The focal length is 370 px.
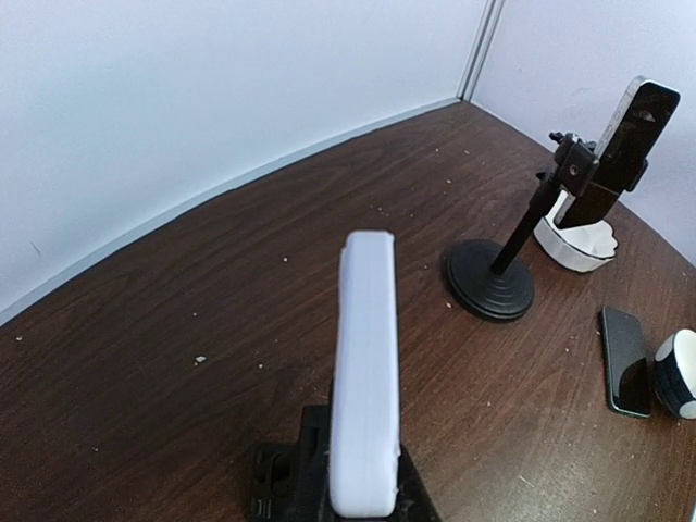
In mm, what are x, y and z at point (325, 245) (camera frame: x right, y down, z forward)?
(-36, -30, 405)

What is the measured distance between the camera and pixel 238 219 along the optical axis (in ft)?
1.347

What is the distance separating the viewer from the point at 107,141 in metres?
0.301

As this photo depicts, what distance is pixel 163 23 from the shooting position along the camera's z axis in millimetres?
267

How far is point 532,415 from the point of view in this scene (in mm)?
310

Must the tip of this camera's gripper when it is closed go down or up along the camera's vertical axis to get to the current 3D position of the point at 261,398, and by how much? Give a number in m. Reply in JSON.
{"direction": "down", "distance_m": 0.053}

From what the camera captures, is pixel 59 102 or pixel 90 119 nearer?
pixel 59 102

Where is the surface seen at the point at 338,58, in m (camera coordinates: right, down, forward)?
(-0.027, -0.308, 0.468)

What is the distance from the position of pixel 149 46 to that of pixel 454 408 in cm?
45.1

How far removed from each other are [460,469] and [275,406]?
0.541 ft

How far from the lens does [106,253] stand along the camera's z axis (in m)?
0.350

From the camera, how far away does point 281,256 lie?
38.6 centimetres

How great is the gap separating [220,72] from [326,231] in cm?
22.5

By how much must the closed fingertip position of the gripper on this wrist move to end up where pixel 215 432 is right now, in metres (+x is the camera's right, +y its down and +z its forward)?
(-0.115, 0.076, 0.168)

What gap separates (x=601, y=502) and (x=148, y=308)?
487 mm

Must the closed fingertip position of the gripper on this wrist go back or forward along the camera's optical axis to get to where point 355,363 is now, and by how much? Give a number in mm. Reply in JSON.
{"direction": "back", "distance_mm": 23}

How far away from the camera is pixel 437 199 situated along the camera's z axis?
0.490m

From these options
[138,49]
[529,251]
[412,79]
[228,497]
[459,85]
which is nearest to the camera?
[228,497]

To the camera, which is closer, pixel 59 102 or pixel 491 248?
pixel 59 102

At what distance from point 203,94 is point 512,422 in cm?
47.1

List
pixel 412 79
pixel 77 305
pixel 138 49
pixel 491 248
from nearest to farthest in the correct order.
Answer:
pixel 138 49 < pixel 77 305 < pixel 491 248 < pixel 412 79

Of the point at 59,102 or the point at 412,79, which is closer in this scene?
the point at 59,102

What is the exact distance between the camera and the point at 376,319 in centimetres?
7.6

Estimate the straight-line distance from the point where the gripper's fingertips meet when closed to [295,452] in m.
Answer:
0.187

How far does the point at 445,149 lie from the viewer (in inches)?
23.10

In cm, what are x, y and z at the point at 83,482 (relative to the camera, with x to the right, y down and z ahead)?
(-22.3, 17.1, 20.6)

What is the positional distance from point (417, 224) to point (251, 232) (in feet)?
0.656
